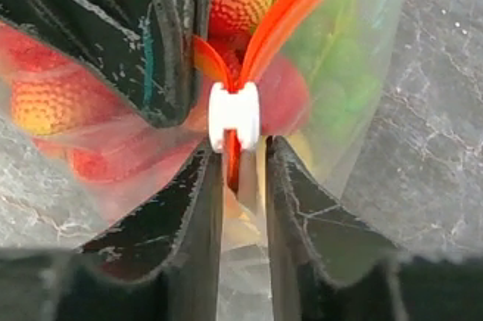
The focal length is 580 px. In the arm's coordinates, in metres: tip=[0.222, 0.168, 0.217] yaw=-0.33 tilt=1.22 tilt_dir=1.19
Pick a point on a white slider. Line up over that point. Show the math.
White slider: at (234, 117)
Where the gripper would land: (243, 143)
Error right in the image ≈ -0.004 m
Error up in the image ≈ 0.004 m
Image right, in the arm's axes = (cos(yaw), sin(yaw)) = (cos(-0.33), sin(-0.33)) = (0.946, -0.324)
Image up, in the arm's axes = (-sin(yaw), cos(yaw)) = (0.324, 0.946)
Move = error right * image right + error up * image up = -0.004 * (0.946, -0.324) + 0.004 * (0.324, 0.946) = (-0.002, 0.005) m
Target = tip + move = (0.222, 0.168) + (-0.002, 0.005) = (0.220, 0.173) m
Length of the move = sqrt((-0.002)^2 + 0.005^2) = 0.005 m
Lined up before the move (within 0.02 m)? 0.005 < 0.02, so yes
